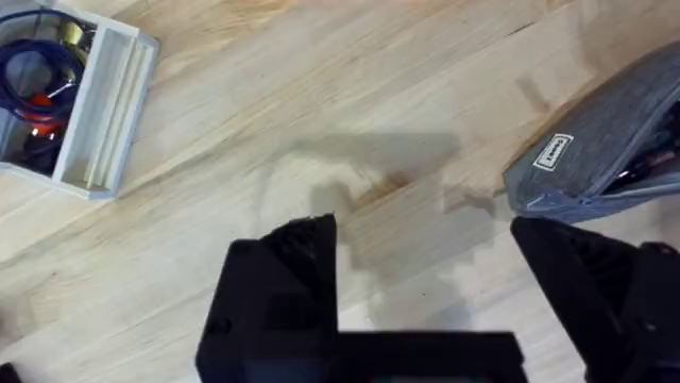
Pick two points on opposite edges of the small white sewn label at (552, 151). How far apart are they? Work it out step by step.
True size ~ 3.7 cm
Edge pixels: (542, 168), (564, 134)
Apparent size = sqrt((564 - 542)**2 + (168 - 134)**2) = 40 px
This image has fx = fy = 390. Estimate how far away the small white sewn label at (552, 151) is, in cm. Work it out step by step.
Depth = focal length * true size / apparent size = 390 * 3.7 / 40 = 36.1 cm
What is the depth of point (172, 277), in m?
0.437
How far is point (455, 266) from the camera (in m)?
0.415
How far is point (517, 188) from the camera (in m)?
0.381
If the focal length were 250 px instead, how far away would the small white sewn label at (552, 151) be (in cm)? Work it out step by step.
Depth = focal length * true size / apparent size = 250 * 3.7 / 40 = 23.1 cm
